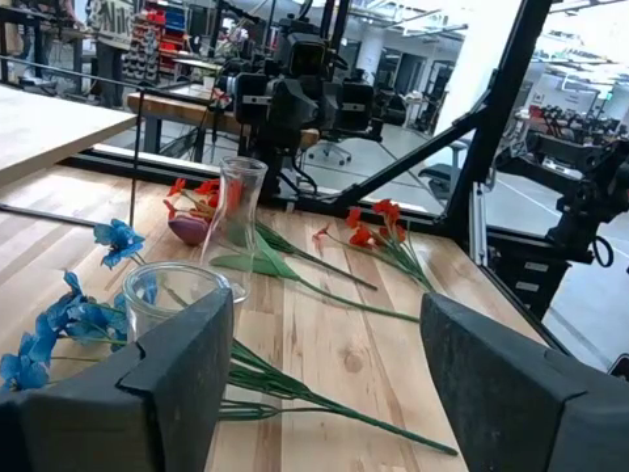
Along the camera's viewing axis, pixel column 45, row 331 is 0.255 m out.
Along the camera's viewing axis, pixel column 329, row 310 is 0.466 m out.
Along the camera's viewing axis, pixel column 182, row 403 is 0.075 m out.
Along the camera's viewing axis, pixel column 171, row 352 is 0.071 m out.
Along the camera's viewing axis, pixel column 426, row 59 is 3.728 m out.
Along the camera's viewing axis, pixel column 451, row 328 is 0.094 m out.
